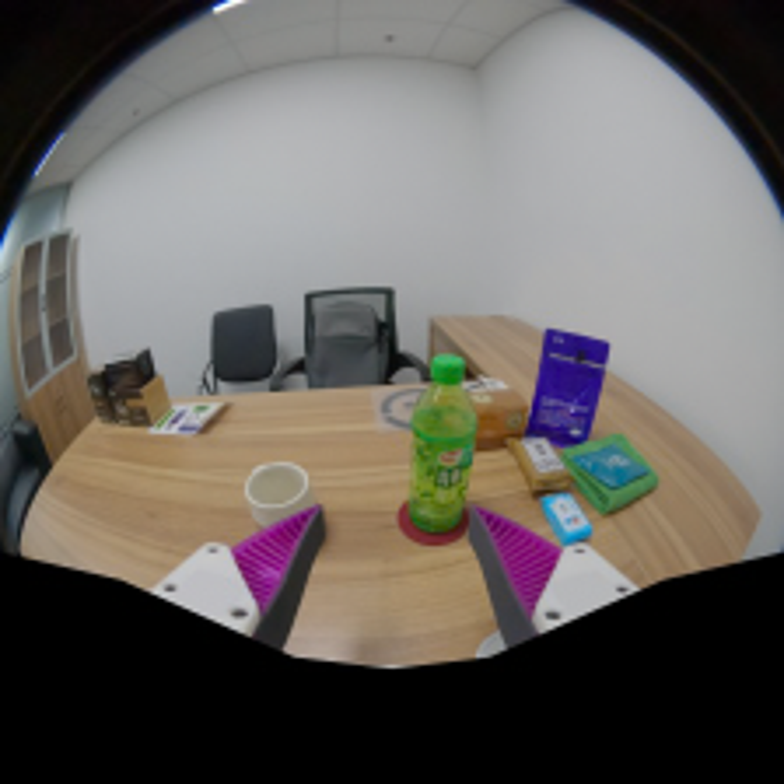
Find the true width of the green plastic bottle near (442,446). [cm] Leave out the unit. 5.8
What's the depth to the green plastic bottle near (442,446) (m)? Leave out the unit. 0.283
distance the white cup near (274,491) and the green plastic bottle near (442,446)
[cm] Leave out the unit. 21.1
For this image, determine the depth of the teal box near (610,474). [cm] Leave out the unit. 34.5
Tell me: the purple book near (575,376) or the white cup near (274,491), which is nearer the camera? white cup
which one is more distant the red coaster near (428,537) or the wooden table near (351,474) wooden table
